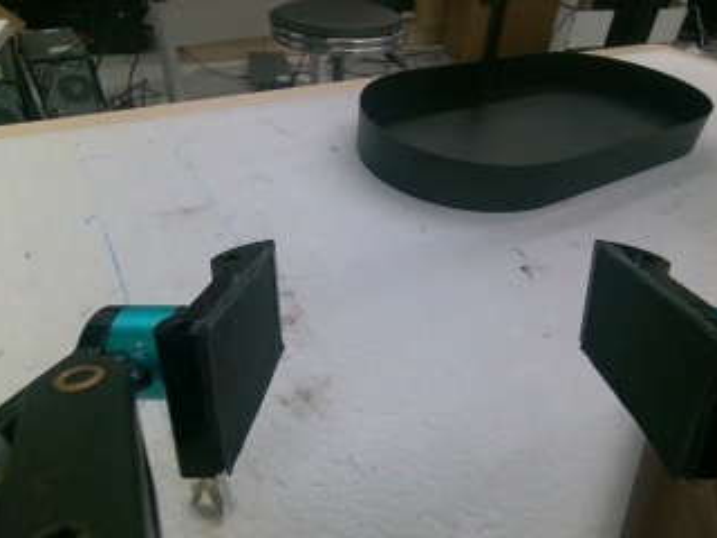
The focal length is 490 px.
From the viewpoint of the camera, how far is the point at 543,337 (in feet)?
0.662

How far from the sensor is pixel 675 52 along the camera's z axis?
0.589 metres

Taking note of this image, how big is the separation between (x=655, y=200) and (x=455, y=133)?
142mm

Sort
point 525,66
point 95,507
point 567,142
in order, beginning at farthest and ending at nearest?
point 525,66 → point 567,142 → point 95,507

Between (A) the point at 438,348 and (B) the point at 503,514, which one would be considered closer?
(B) the point at 503,514

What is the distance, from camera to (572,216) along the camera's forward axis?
0.276m

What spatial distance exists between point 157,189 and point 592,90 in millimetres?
388

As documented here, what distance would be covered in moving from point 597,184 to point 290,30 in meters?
0.926

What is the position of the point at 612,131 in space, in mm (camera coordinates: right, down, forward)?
(206, -111, 379)

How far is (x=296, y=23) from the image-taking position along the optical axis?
1.040 m

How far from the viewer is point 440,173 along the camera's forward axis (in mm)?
266

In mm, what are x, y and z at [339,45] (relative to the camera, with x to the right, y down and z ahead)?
(-39, -475, 1038)

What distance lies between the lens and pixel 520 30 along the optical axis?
90.49 inches

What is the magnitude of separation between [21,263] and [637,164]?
355 millimetres

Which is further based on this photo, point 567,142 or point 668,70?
point 668,70

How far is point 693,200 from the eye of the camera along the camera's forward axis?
0.297 metres

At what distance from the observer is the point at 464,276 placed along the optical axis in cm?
23.0

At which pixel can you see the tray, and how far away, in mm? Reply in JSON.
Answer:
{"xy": [529, 169], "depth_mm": 260}
